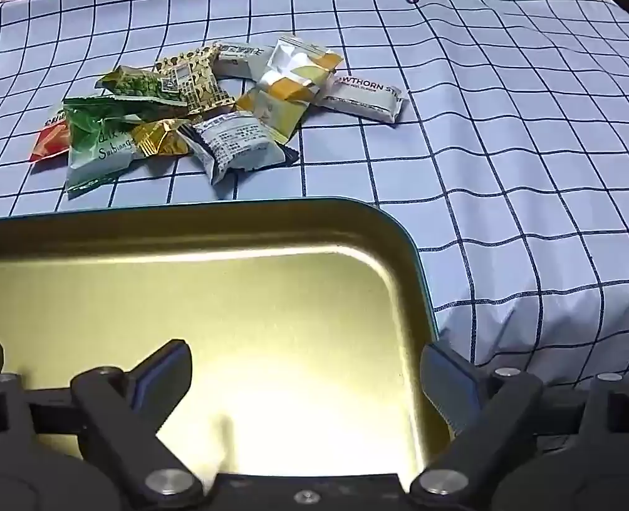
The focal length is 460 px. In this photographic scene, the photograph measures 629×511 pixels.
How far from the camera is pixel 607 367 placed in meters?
0.243

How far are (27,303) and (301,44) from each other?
0.241 m

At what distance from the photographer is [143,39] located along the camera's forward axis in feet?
1.294

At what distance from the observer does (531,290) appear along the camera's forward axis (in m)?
0.224

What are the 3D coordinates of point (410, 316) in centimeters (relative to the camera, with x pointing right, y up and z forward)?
(4.5, -2.9, 21.4)

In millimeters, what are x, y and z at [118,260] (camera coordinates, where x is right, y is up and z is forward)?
(-106, -3, 237)

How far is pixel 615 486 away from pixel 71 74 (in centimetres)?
46.8

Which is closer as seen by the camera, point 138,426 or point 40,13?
point 138,426

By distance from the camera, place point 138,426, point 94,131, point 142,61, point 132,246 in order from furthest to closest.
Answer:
point 142,61, point 94,131, point 132,246, point 138,426

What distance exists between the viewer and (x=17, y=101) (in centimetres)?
35.7

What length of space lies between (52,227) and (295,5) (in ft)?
1.038

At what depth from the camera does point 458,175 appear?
269 millimetres

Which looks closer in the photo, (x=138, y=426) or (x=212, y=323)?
(x=138, y=426)

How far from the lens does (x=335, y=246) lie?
0.798 ft

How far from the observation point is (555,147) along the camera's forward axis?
289 mm

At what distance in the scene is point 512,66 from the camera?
13.69 inches

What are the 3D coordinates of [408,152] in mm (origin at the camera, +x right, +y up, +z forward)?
(60, 66, 289)

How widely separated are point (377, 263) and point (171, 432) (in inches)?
5.09

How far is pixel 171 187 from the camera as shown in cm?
28.0

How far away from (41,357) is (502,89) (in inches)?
14.07

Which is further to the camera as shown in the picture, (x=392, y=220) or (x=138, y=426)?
(x=392, y=220)

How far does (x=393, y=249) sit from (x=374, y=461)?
0.101m

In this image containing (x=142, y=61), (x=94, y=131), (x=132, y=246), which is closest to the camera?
(x=132, y=246)
